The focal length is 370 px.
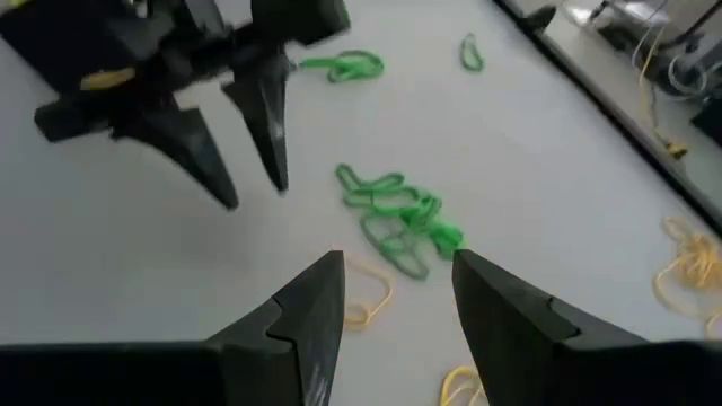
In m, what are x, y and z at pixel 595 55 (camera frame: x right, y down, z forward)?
(1.582, -1.037, 2.532)

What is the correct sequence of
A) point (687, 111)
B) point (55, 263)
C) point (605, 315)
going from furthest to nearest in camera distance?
point (687, 111) > point (605, 315) > point (55, 263)

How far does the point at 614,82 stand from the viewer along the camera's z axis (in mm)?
2376

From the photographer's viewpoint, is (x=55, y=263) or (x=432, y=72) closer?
(x=55, y=263)

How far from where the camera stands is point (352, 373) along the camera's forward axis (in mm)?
271

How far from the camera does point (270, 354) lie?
4.7 cm

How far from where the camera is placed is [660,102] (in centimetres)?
236.8

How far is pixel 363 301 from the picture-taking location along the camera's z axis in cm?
30.3

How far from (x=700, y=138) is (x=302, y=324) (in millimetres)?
3002

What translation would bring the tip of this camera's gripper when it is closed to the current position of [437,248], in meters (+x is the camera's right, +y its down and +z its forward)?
(0.055, 0.023, 0.237)

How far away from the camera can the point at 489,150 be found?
1.432 feet

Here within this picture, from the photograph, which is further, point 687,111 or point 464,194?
point 687,111

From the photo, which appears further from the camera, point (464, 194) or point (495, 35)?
point (495, 35)

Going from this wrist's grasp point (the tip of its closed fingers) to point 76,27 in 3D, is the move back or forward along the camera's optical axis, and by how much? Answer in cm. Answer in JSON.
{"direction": "forward", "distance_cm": 2.7}

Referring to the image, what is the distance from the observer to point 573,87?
1.815 feet

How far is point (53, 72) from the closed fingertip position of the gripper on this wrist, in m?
0.156

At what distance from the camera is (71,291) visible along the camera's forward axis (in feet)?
0.852

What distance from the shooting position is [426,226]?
352mm

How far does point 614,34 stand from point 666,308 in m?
3.250

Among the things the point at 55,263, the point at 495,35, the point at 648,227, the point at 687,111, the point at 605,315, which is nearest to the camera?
the point at 55,263

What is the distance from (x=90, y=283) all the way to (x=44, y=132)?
0.384ft

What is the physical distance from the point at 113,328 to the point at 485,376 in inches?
10.53

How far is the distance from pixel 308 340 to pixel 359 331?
0.237 m

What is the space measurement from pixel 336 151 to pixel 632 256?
0.339m

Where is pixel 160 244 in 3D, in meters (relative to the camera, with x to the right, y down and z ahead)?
(-0.165, 0.031, 0.292)

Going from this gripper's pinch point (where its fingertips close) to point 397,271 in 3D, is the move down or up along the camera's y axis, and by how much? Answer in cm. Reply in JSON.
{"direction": "down", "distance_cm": 4.0}

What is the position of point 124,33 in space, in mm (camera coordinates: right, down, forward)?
(-93, -65, 139)
